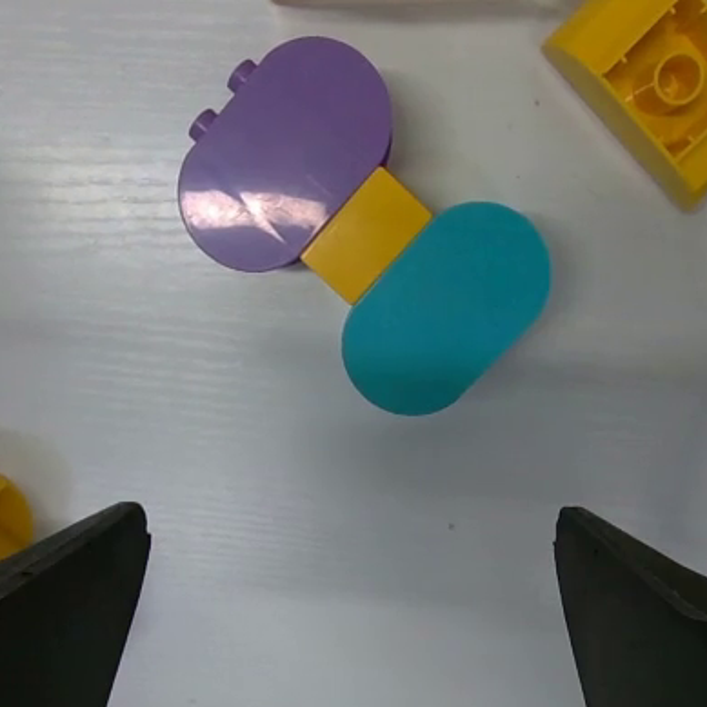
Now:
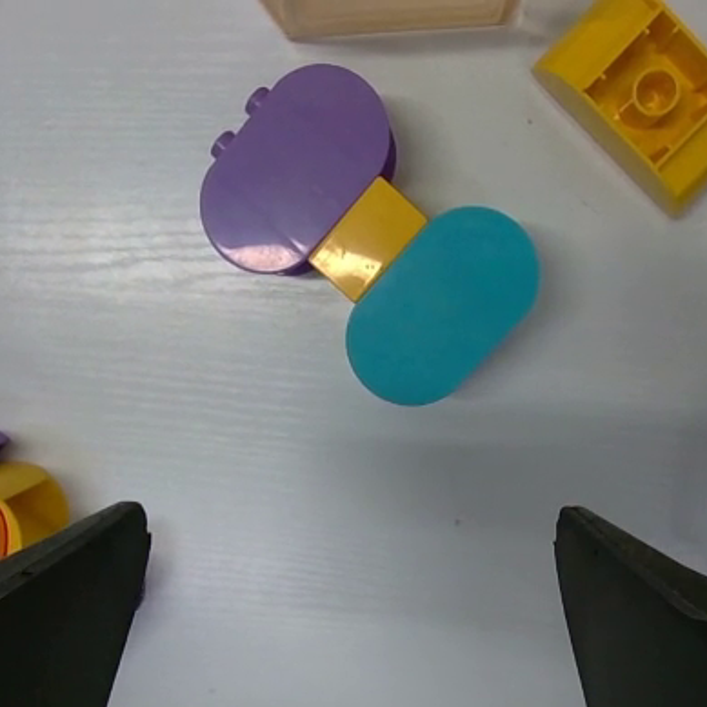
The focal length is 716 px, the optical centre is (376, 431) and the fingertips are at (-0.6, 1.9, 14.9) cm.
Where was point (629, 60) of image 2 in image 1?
[649, 40]
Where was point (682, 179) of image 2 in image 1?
[702, 173]
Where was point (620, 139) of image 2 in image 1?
[638, 128]
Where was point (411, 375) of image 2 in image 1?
[413, 384]
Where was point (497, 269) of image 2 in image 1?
[506, 272]
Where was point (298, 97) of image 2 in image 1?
[290, 74]
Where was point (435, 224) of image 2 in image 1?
[440, 220]
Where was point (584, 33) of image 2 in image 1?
[603, 9]
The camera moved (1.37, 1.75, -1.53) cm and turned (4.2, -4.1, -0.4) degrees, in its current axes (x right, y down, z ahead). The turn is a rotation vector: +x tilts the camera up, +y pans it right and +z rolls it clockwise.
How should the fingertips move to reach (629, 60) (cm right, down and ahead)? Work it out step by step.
Same point in image 1: (649, 40)
Lens distortion: small
With the camera's turn undone = (649, 40) rotated by (-4.2, 4.1, 0.4) degrees = (701, 97)
Disparity in x = 701 − 629 = 72 px
Pixels from centre = 701 − 376 = 325 px
Depth = (focal length × move right − pixels from centre × move ahead) / disparity = (716 × 1.37 − 325 × (-1.53)) / 72 = (980.92 − (-497.25)) / 72 = 1478.17 / 72 = 20.5 cm
Right of the camera ≈ 7.4 cm
Down from the camera ≈ -10.7 cm
Offset = (right, down, depth) − fingertips = (7.4, -10.7, 20.5) − (-0.6, 1.9, 14.9) = (8.0, -12.6, 5.6) cm
Between the fingers? no
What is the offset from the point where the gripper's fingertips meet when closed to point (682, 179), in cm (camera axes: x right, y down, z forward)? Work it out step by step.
Same point in image 1: (702, 173)
Lens distortion: small
With the camera's turn undone = (702, 173) rotated by (-4.2, 4.1, 0.4) degrees = (759, 225)
Disparity in x = 759 − 682 = 77 px
Pixels from centre = 759 − 376 = 383 px
Depth = (focal length × move right − pixels from centre × move ahead) / disparity = (716 × 1.37 − 383 × (-1.53)) / 77 = (980.92 − (-585.99)) / 77 = 1566.91 / 77 = 20.3 cm
Right of the camera = (x − centre x) × depth / focal length = (682 − 376) × 20.3 / 716 = 8.7 cm
Down from the camera = (y − centre y) × depth / focal length = (179 − 431) × 20.3 / 716 = -7.1 cm
Offset = (right, down, depth) − fingertips = (8.7, -7.1, 20.3) − (-0.6, 1.9, 14.9) = (9.3, -9.0, 5.4) cm
Between the fingers? no
